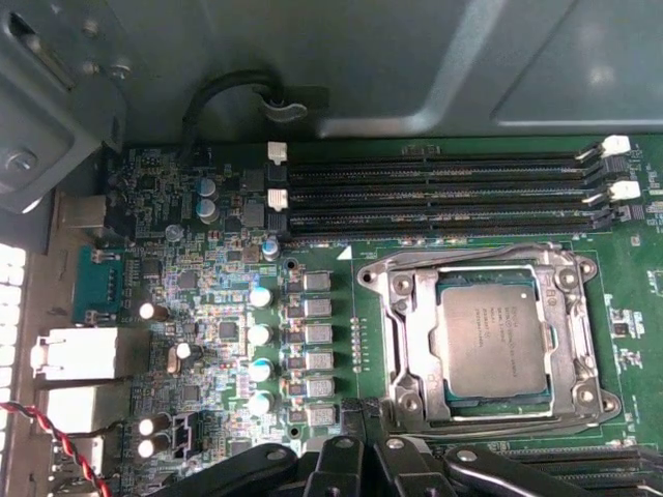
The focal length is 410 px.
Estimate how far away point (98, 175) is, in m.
0.176
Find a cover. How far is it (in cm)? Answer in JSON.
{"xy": [565, 342], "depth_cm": 16.3}
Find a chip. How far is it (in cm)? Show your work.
Position in the image: (496, 340)
Edge pixels: (485, 283), (492, 397)
Size in pixels = sqrt((492 - 485)**2 + (397 - 283)**2) = 114 px
Real size ~ 4.4 cm
Distance from the camera = focal length * real size / size in pixels = 410 * 4.4 / 114 = 15.8 cm
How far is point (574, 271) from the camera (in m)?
0.170
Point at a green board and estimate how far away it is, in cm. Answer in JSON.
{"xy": [311, 223], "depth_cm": 17.6}
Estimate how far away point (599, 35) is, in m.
0.130
